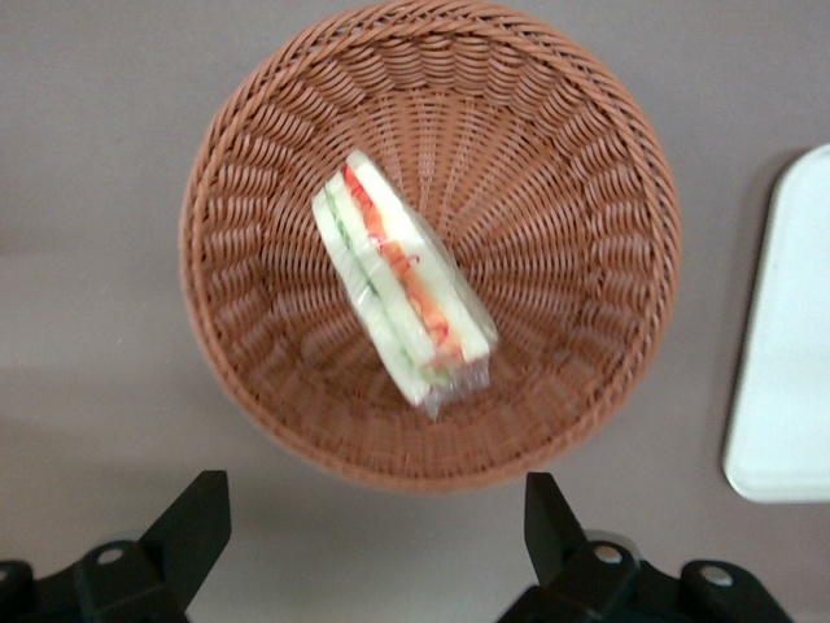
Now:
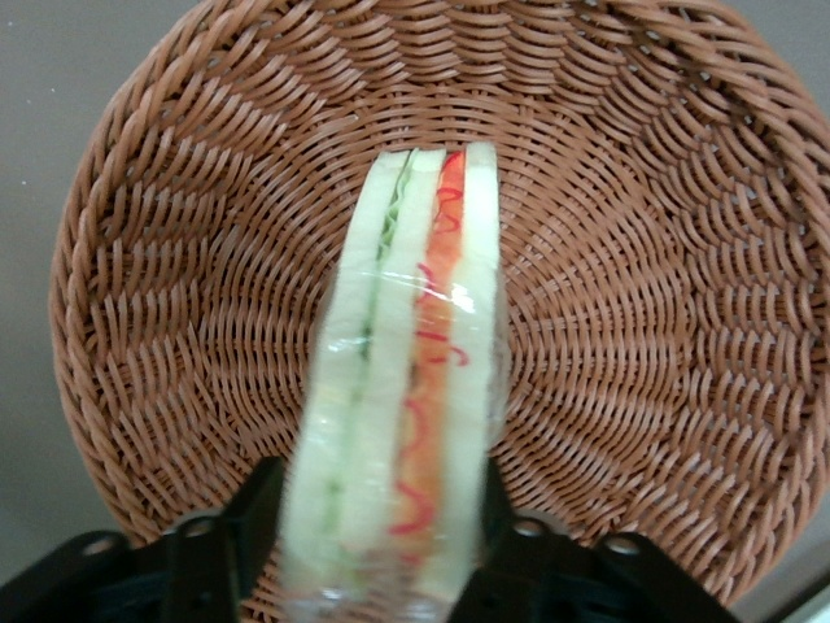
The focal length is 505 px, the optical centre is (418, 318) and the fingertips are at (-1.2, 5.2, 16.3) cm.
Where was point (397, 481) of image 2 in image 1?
[427, 328]
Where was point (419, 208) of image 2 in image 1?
[349, 209]
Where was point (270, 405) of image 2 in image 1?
[345, 347]
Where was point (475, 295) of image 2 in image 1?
[401, 227]
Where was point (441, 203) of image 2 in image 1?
[357, 198]
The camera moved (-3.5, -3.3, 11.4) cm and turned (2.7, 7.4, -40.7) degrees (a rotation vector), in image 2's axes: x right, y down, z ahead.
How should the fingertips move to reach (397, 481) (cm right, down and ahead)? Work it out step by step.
Match in image 1: (427, 328)
Lens distortion: small
With the camera's turn undone = (427, 328) rotated by (-2.7, -7.4, 40.7) degrees = (350, 331)
Parallax in y = 331 − 481 = -150 px
Pixels from centre = 331 − 318 = 13 px
Depth = (focal length × move down − pixels from centre × move ahead) ÷ parallax = (505 × (-3.3) − 13 × 11.4) ÷ (-150) = (-1666.5 − 148.2) ÷ (-150) = -1814.7 ÷ (-150) = 12.1 cm
Right of the camera = (x − centre x) × depth ÷ focal length = (397 − 418) × 12.1 ÷ 505 = -0.5 cm
Down from the camera = (y − centre y) × depth ÷ focal length = (481 − 318) × 12.1 ÷ 505 = 3.9 cm
From the fingertips = (right, down, depth) − fingertips = (-0.5, 3.9, 12.1) − (-1.2, 5.2, 16.3) = (0.7, -1.3, -4.2) cm
Between the fingers? no
